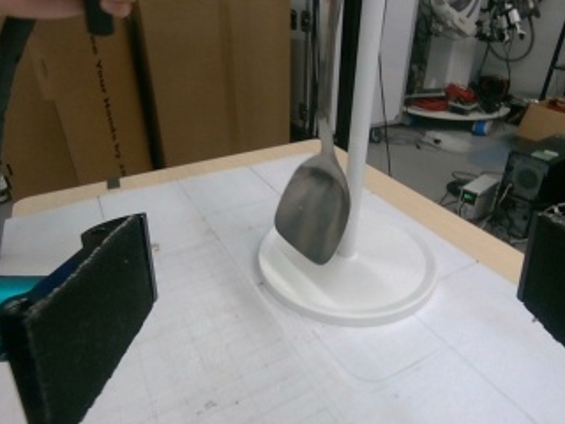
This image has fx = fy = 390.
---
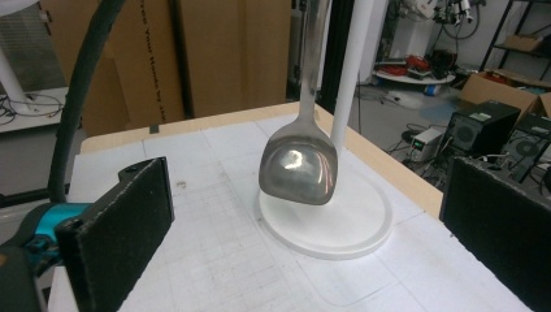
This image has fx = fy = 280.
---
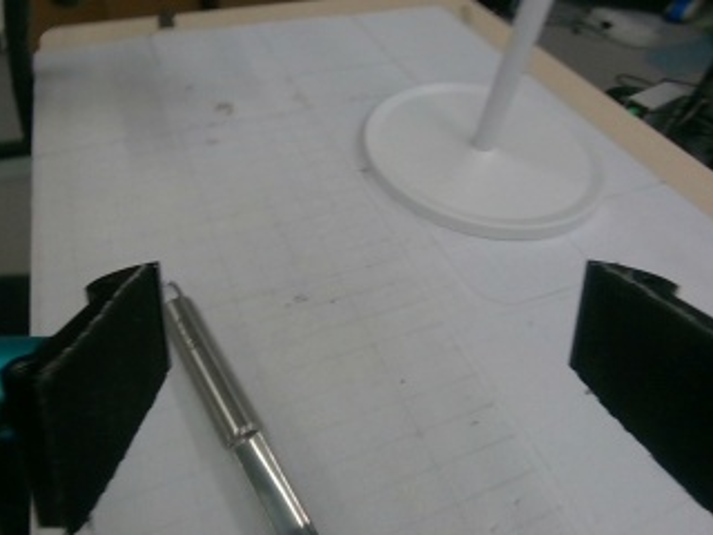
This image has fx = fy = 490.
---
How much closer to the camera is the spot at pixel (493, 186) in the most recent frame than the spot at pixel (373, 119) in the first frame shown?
87.9 in.
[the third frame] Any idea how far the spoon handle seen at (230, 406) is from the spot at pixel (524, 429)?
6.2 in.
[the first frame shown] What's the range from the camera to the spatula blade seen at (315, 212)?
14.5 in.
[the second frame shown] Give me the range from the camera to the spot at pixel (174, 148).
22.6 in.
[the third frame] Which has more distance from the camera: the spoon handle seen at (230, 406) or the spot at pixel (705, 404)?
The spoon handle seen at (230, 406).
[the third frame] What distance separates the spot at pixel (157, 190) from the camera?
14.5 in.
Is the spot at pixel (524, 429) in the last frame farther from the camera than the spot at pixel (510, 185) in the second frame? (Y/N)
Y.
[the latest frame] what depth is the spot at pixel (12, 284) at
18.0 in.
